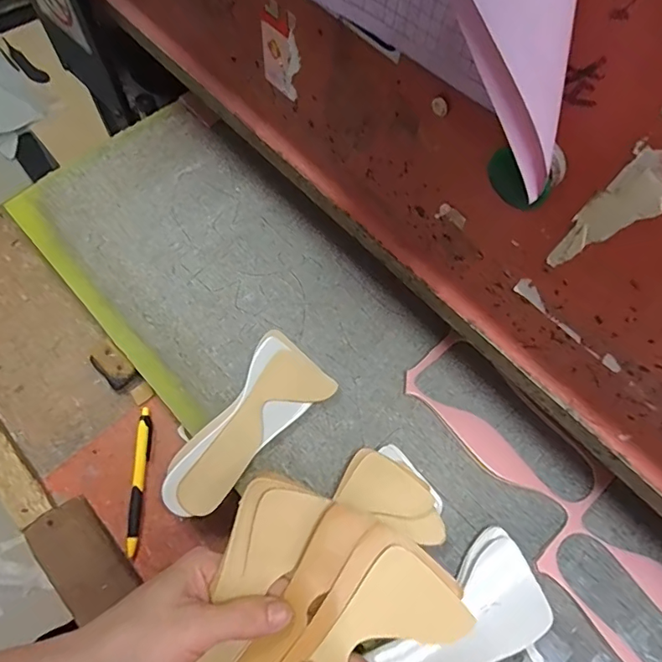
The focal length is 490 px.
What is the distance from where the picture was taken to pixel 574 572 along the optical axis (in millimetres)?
436

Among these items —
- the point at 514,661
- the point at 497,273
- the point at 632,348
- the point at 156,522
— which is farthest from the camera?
the point at 156,522

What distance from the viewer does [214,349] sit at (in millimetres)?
501

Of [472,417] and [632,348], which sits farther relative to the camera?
[472,417]

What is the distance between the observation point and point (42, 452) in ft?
1.592

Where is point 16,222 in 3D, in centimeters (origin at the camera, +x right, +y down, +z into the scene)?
(-36.6, -12.6, 56.9)

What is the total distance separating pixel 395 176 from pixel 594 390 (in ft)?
0.730

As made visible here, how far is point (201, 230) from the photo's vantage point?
21.82 inches

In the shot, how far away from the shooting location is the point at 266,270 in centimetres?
53.8

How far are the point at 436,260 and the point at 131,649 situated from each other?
33.8cm

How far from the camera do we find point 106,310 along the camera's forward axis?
0.507 metres

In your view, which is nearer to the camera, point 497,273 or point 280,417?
point 497,273

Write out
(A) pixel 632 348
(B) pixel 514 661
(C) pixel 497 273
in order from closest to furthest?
(A) pixel 632 348
(C) pixel 497 273
(B) pixel 514 661

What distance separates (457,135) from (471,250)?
0.094 meters

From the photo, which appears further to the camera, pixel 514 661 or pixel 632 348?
pixel 514 661

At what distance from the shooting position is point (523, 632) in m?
0.396

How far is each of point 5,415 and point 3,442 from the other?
0.041 m

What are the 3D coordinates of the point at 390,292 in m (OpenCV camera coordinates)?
(0.066, -0.042, 0.537)

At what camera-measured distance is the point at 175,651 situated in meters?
0.279

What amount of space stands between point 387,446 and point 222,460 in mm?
153

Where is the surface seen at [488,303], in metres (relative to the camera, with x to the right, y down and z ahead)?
(0.127, -0.022, 0.394)

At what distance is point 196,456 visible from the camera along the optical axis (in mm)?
449

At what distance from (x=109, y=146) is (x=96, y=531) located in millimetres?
441
